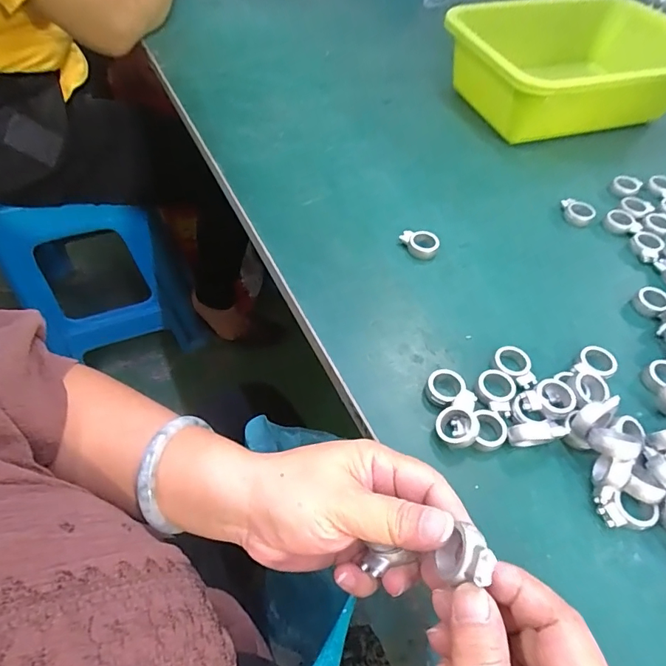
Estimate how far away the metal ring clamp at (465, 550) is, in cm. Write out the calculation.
Endpoints: (462, 520), (462, 585)
Actual span ~ 2.8 cm
Apparent span = 585 - 520 = 65 px
Focal length ~ 450 px
Depth = focal length * actual span / apparent span = 450 * 2.8 / 65 = 19.4 cm
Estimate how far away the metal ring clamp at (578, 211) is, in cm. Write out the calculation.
Endpoints: (560, 210), (596, 211)
Actual span ~ 3.5 cm
Apparent span = sqrt((596 - 560)**2 + (211 - 210)**2) = 36 px
Depth = focal length * actual span / apparent span = 450 * 3.5 / 36 = 43.8 cm
